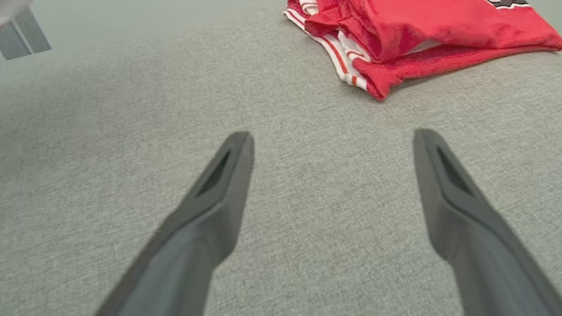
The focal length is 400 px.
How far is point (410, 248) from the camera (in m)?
0.200
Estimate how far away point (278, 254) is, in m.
0.201
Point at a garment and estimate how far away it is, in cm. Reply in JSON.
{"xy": [417, 25], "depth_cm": 28.5}
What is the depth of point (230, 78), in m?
0.326
